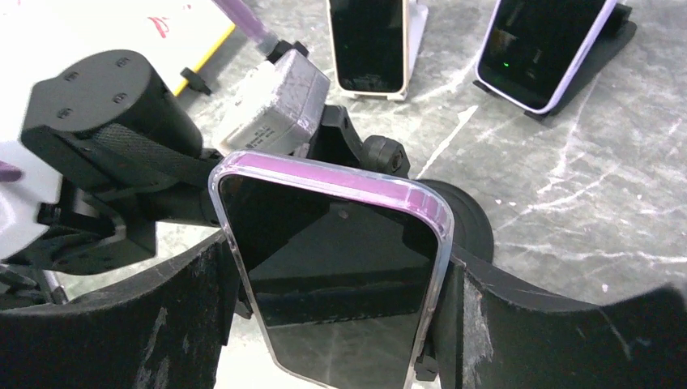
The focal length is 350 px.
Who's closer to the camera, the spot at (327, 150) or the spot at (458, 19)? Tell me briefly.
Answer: That's the spot at (327, 150).
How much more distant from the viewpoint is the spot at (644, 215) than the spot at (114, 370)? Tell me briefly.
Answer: About 189 mm further away.
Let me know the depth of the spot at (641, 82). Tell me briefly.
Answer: The spot at (641, 82) sits about 293 mm away.
